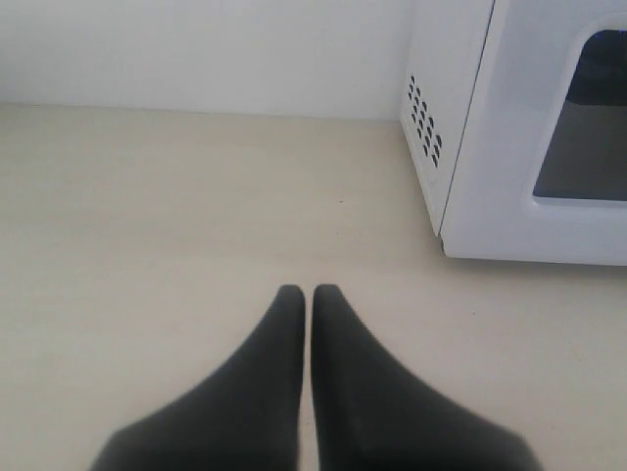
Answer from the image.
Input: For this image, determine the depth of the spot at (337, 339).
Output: approximately 8.8 cm
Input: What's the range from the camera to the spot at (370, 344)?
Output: approximately 8.8 cm
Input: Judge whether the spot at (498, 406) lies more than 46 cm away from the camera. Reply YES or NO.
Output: NO
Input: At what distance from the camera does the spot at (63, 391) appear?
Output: approximately 31.0 cm
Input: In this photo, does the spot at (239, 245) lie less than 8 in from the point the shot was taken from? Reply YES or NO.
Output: NO
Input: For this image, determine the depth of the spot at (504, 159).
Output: approximately 35.2 cm
